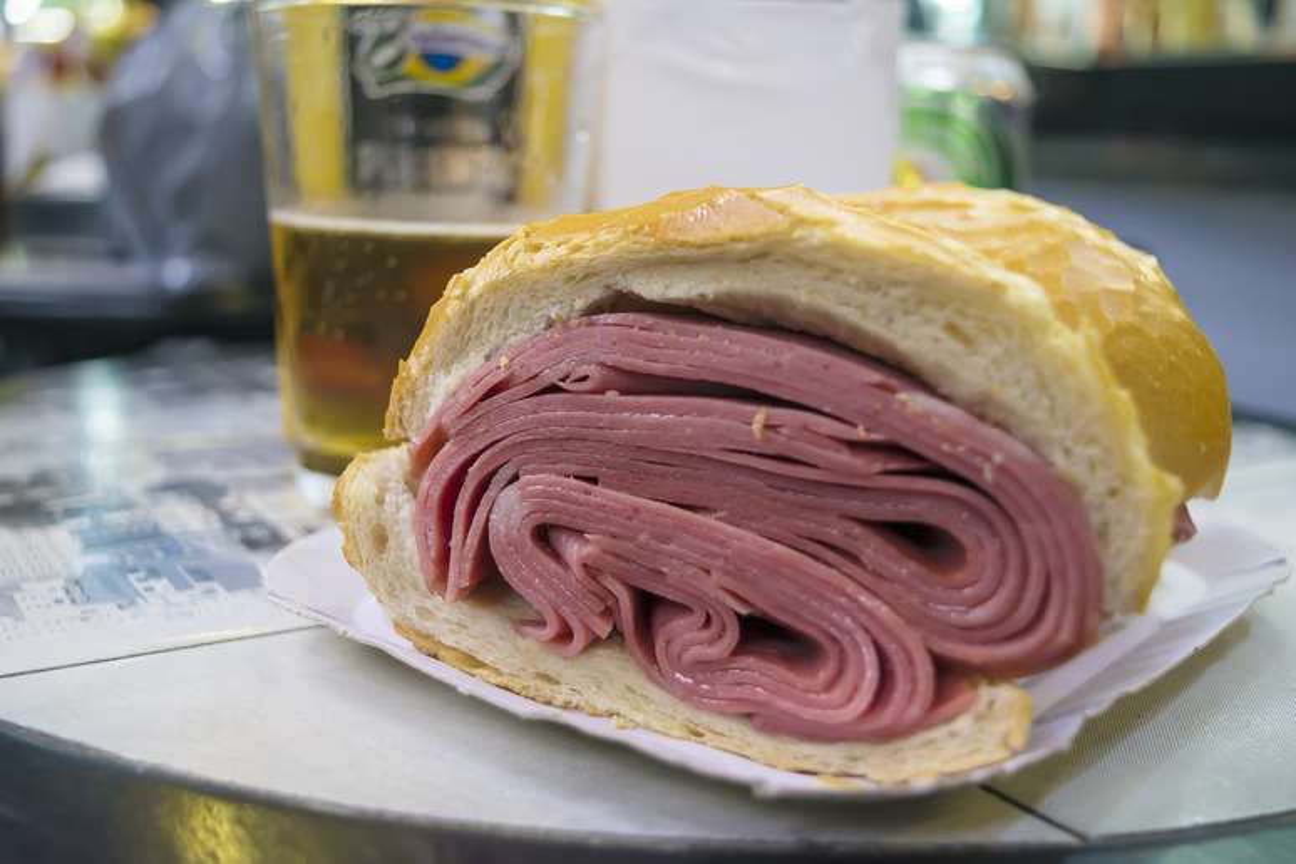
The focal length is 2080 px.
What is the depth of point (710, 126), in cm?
48.3
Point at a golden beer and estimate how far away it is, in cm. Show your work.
Pixel: (354, 318)
Endpoints: (300, 456), (397, 221)
Apparent size = √((397 - 300)² + (456 - 221)²) = 254 px
Real size ≈ 5.4 cm
Depth = focal length · real size / apparent size = 2080 · 5.4 / 254 = 44.2 cm
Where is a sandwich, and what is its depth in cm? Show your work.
Pixel: (789, 468)
Endpoints: (334, 508), (1224, 434)
Apparent size = √((1224 - 334)² + (508 - 434)²) = 893 px
Real size ≈ 13.5 cm
Depth = focal length · real size / apparent size = 2080 · 13.5 / 893 = 31.4 cm
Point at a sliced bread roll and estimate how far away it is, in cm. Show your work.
Pixel: (804, 295)
Endpoints: (349, 469), (1219, 389)
Apparent size = √((1219 - 349)² + (469 - 389)²) = 874 px
Real size ≈ 12.8 cm
Depth = focal length · real size / apparent size = 2080 · 12.8 / 874 = 30.5 cm
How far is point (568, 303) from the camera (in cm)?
33.3
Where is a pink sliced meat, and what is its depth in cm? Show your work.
Pixel: (754, 521)
Endpoints: (417, 441), (1100, 606)
Apparent size = √((1100 - 417)² + (606 - 441)²) = 703 px
Real size ≈ 10.6 cm
Depth = focal length · real size / apparent size = 2080 · 10.6 / 703 = 31.4 cm
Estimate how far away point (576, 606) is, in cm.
33.1
